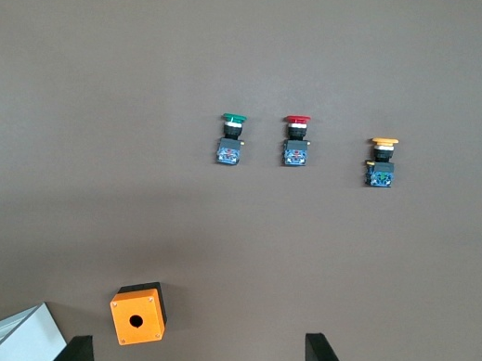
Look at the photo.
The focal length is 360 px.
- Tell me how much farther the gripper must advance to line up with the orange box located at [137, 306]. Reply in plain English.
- Approx. 40 centimetres.
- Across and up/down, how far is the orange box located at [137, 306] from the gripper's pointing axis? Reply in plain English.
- Shift 12 centimetres left and 14 centimetres down.
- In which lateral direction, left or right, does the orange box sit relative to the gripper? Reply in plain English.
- Easy: left.
